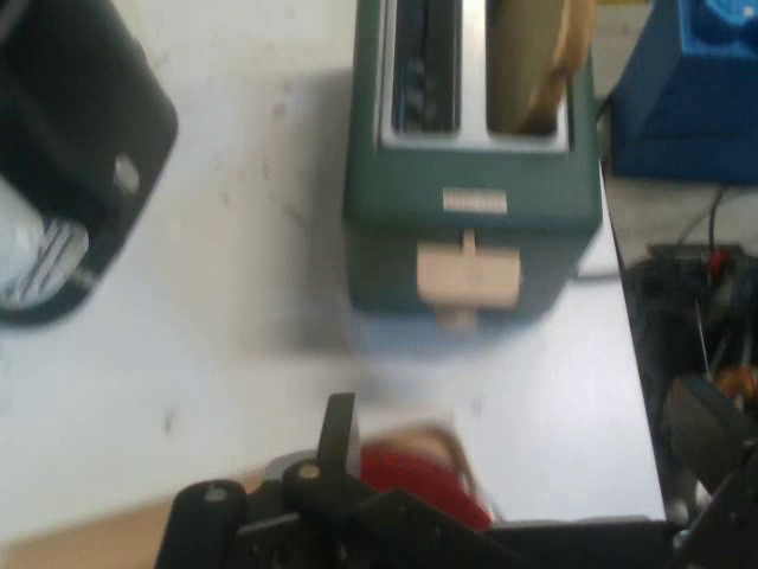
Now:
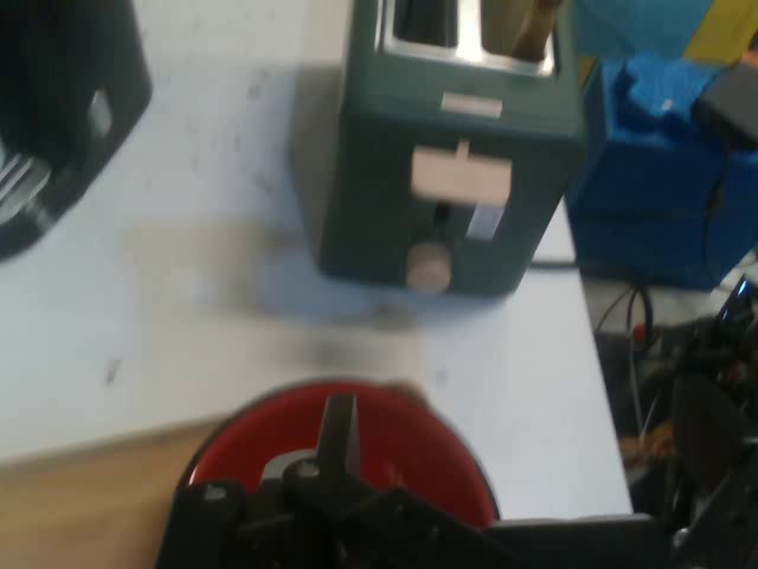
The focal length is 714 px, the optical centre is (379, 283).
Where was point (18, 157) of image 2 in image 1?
[55, 222]
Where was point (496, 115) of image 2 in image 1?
[502, 211]
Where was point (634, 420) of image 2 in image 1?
[701, 358]
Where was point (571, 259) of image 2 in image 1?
[614, 269]
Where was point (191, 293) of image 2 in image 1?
[232, 339]
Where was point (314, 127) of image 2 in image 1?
[341, 138]
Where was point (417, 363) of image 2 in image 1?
[452, 396]
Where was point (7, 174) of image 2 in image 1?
[50, 243]
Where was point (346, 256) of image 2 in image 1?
[374, 302]
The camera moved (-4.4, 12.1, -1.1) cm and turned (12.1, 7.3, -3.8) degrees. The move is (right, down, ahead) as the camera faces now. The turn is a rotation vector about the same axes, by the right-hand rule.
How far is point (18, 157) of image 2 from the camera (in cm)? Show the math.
Match in image 1: (55, 222)
Lens distortion: small
Without the rotation = (55, 222) rotated by (-12.1, -7.3, 3.8) degrees = (-63, 348)
Disparity in y = 348 - 157 = 191 px
Pixels from centre = 348 - 283 = 65 px
Depth = (focal length · move down - pixels from centre · move ahead) / disparity = (714 · 12.1 - 65 · (-1.1)) / 191 = (8639.4 - (-71.5)) / 191 = 8710.9 / 191 = 45.6 cm
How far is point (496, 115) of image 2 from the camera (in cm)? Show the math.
Match in image 1: (502, 211)
Lens distortion: small
Without the rotation = (502, 211) rotated by (-12.1, -7.3, 3.8) degrees = (409, 368)
Disparity in y = 368 - 115 = 253 px
Pixels from centre = 368 - 283 = 85 px
Depth = (focal length · move down - pixels from centre · move ahead) / disparity = (714 · 12.1 - 85 · (-1.1)) / 253 = (8639.4 - (-93.5)) / 253 = 8732.9 / 253 = 34.5 cm
